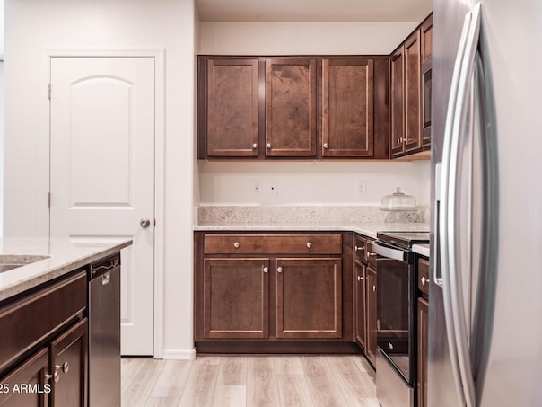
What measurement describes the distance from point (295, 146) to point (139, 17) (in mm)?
1445

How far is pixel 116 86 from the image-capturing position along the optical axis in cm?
333

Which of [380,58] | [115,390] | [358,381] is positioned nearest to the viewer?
[115,390]

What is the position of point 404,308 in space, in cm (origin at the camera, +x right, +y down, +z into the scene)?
(60, 47, 213)

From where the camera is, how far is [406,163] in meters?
3.91

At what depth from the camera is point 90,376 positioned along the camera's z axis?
1.70 metres

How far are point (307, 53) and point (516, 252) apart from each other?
3.35 meters

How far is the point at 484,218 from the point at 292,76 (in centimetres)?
281

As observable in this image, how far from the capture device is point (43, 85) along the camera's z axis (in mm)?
3329

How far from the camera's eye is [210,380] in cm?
285

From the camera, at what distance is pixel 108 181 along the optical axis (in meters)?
3.32

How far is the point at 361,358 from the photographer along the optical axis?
129 inches

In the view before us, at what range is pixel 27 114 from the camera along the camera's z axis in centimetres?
333

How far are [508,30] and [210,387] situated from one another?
247 centimetres

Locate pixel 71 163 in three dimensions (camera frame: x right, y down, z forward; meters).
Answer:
(-1.41, -0.29, 3.33)

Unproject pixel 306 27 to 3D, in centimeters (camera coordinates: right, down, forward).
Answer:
(29, -146, 390)

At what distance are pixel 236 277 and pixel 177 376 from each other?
75 cm

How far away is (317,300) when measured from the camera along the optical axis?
329cm

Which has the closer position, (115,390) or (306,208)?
(115,390)

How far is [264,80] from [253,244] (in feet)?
4.06

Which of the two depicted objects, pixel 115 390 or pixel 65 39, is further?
pixel 65 39

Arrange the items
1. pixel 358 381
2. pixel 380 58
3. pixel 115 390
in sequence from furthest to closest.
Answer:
pixel 380 58
pixel 358 381
pixel 115 390
